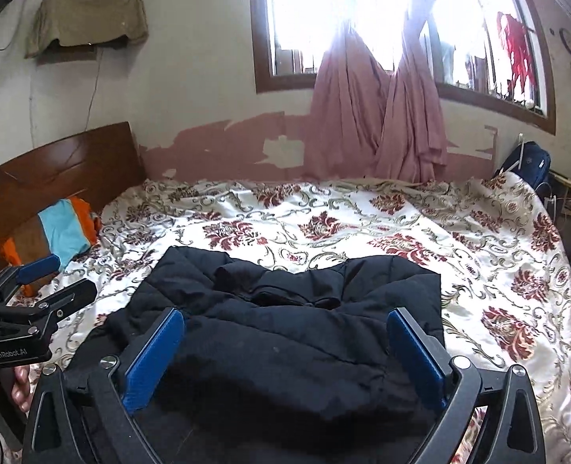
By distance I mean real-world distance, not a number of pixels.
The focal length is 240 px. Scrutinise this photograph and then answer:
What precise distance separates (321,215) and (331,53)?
2.509ft

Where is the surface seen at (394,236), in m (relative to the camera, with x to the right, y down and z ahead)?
(0.259, 0.010, 0.539)

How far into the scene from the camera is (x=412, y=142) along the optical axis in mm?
931

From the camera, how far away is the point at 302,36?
0.93 meters

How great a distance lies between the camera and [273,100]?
1076mm

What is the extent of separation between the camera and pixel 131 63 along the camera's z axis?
1070 millimetres

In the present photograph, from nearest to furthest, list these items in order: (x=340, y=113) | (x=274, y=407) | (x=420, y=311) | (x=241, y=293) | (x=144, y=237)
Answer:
(x=274, y=407) < (x=420, y=311) < (x=241, y=293) < (x=144, y=237) < (x=340, y=113)

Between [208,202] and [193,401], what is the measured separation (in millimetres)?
848

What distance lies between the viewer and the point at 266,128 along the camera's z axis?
115.0cm

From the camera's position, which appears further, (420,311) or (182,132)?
(182,132)

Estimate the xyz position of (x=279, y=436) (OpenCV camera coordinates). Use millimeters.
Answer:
(-6, 214, 188)

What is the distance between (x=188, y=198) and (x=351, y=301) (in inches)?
35.17

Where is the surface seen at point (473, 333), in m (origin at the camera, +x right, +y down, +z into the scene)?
(0.303, 0.159, 0.277)

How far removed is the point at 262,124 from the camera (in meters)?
1.14

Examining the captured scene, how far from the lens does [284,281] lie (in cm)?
41.8

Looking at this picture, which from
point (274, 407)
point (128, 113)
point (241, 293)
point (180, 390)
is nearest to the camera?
point (274, 407)

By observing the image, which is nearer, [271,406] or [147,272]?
[271,406]

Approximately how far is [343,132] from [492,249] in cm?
77.6

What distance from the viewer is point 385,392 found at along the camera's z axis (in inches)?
7.48

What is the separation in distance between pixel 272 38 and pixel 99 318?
1.32 metres

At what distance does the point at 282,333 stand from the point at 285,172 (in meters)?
1.04

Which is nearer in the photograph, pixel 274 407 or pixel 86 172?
pixel 274 407

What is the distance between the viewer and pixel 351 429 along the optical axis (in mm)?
177
